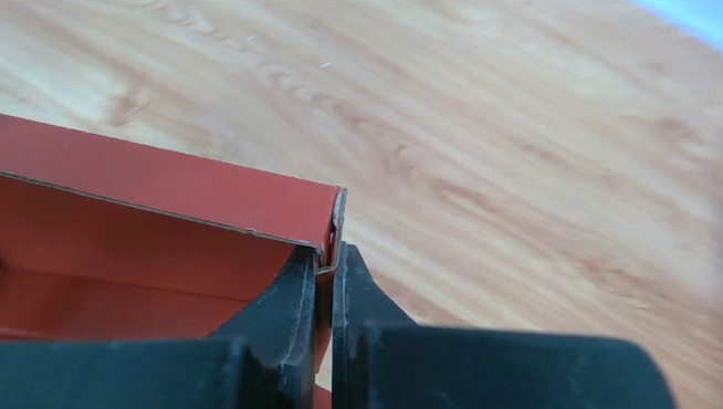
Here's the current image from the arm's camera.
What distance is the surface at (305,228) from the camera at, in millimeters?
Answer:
111 mm
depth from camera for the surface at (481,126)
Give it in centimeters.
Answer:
41.1 cm
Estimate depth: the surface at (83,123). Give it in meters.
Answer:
0.314 m
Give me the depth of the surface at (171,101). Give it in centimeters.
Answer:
34.0 cm
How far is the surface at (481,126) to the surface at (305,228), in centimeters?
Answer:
32.9 cm
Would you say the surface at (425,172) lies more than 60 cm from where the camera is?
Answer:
no
